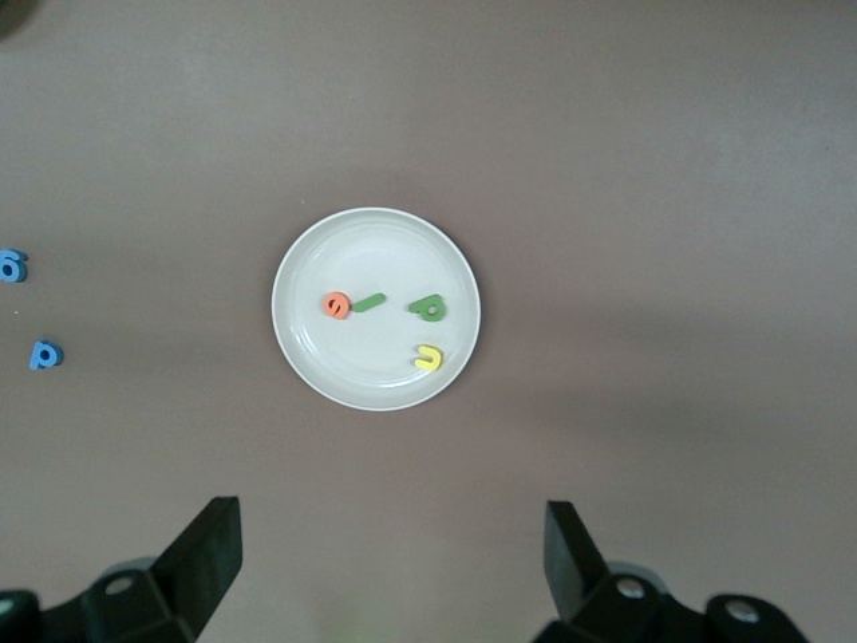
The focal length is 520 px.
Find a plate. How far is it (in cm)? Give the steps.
Position in the image: (372, 361)
Edges: (272, 309), (480, 309)
Apparent size = 480 − 272 = 208 px
Real size ≈ 19.9 cm
Distance = focal length × real size / apparent size = 520 × 19.9 / 208 = 49.8 cm
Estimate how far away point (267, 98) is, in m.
0.472
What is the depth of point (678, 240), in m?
0.485
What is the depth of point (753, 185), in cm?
47.0
